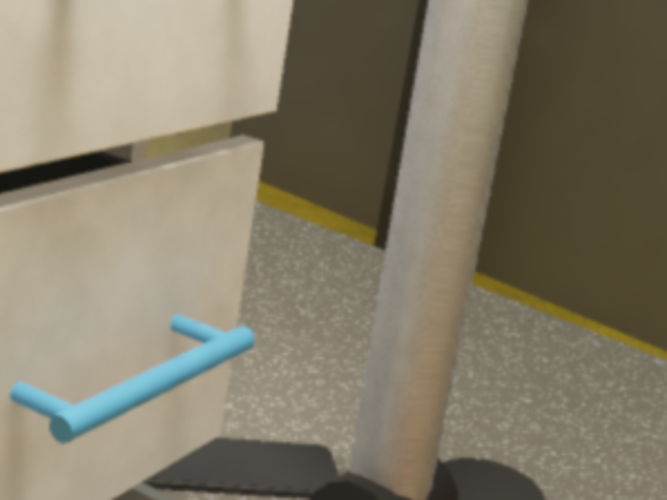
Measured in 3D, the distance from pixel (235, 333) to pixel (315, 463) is 0.45 meters.
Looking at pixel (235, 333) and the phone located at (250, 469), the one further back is the phone located at (250, 469).
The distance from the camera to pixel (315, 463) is 0.96 meters.
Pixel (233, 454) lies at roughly 0.95 meters from the camera.
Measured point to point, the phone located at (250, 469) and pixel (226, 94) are 0.47 meters apart.
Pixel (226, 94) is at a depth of 0.52 meters.
